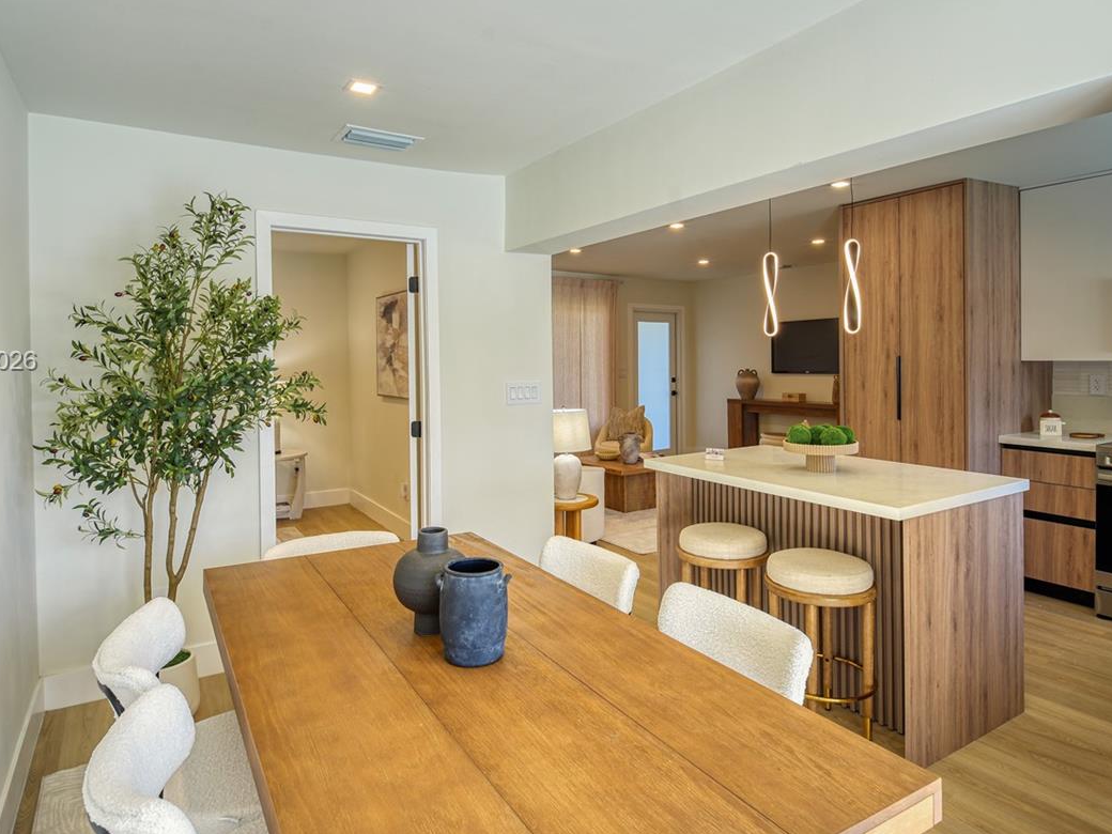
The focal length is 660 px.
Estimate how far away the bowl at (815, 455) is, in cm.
292.6
